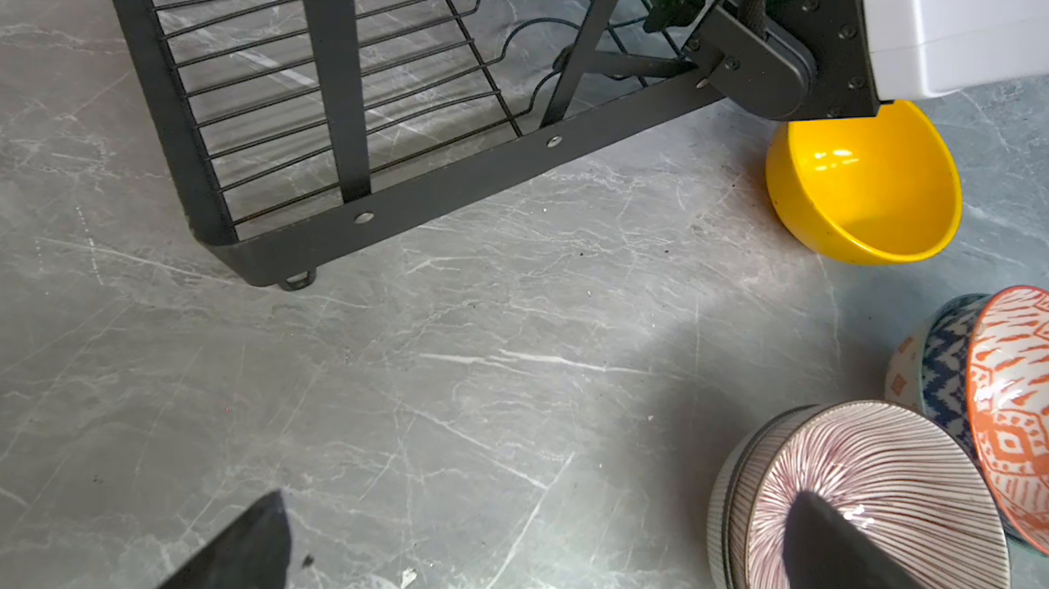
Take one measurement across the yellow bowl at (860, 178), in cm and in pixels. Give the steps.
True size ~ 11.4 cm
Edges: (775, 207), (957, 171)
Apparent size = sqrt((957 - 775)**2 + (207 - 171)**2) = 186 px
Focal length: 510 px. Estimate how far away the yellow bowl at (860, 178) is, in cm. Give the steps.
Distance = focal length * true size / apparent size = 510 * 11.4 / 186 = 31.3 cm
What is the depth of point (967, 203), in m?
0.380
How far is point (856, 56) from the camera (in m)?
0.210
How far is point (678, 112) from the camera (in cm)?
30.9
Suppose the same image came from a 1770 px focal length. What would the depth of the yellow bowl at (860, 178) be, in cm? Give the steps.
Distance = focal length * true size / apparent size = 1770 * 11.4 / 186 = 108.5 cm
